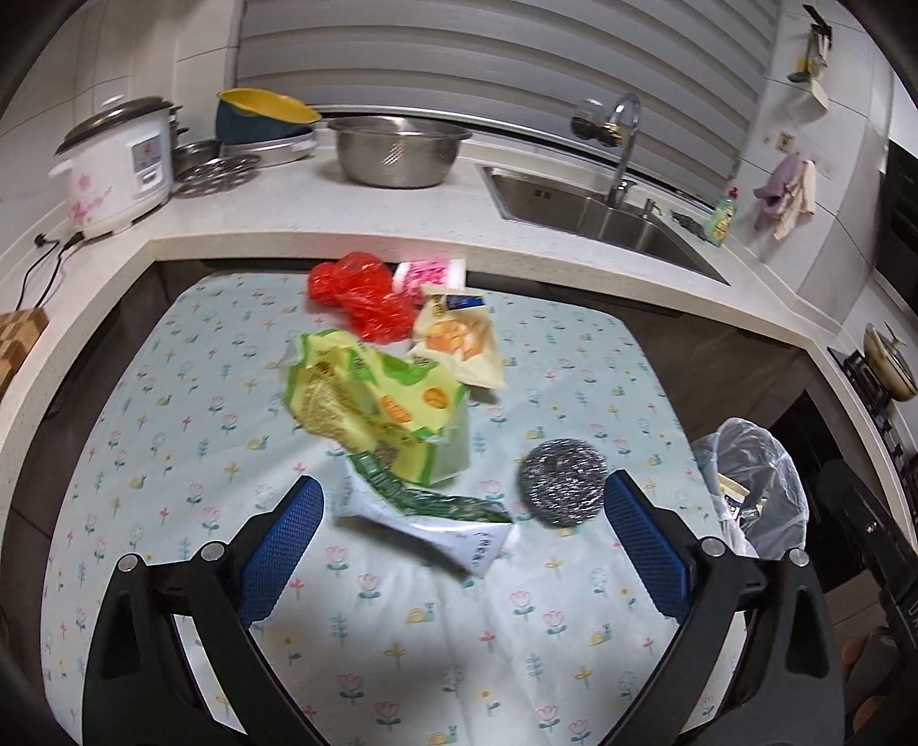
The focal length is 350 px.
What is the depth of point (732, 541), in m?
0.258
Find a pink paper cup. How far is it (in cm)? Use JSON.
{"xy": [431, 273], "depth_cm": 41.4}
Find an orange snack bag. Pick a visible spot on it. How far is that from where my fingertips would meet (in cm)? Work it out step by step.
Where the fingertips would meet: at (459, 465), depth ≈ 13.1 cm
Orange snack bag: at (459, 339), depth ≈ 35.3 cm
Ahead = object depth - fingertip depth = 35.3 - 13.1 = 22.2 cm
Right of the fingertips ≈ 0.0 cm
Down from the fingertips ≈ -6.8 cm
Total distance = √(ahead² + right² + down²) = √(22.2² + 0.0² + (-6.8)²) = 23.2 cm
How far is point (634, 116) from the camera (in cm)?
63.5
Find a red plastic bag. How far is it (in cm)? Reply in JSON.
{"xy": [362, 293], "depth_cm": 35.3}
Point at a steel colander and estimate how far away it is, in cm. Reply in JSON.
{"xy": [396, 150], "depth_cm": 49.6}
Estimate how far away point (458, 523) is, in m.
0.196
